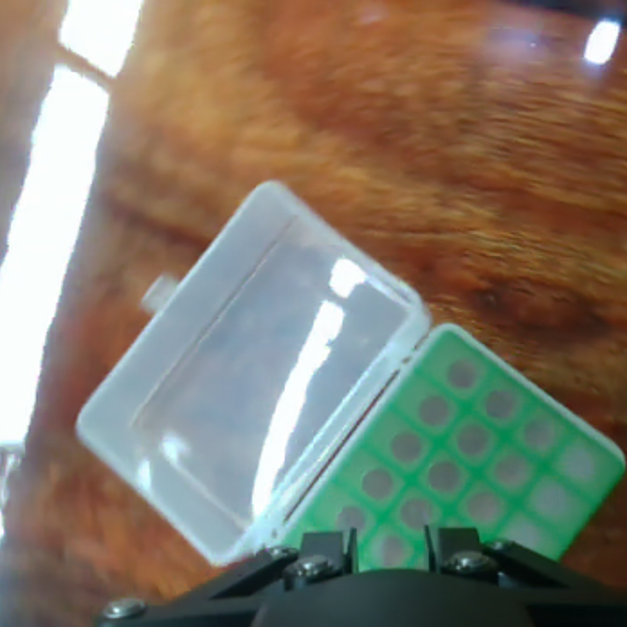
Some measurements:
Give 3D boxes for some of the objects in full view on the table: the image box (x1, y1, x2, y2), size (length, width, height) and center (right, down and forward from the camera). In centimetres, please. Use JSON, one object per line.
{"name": "green and white plastic box", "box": [77, 182, 625, 569], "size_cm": [20.4, 17.2, 13.4], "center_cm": [-0.9, 5.6, 36.8]}

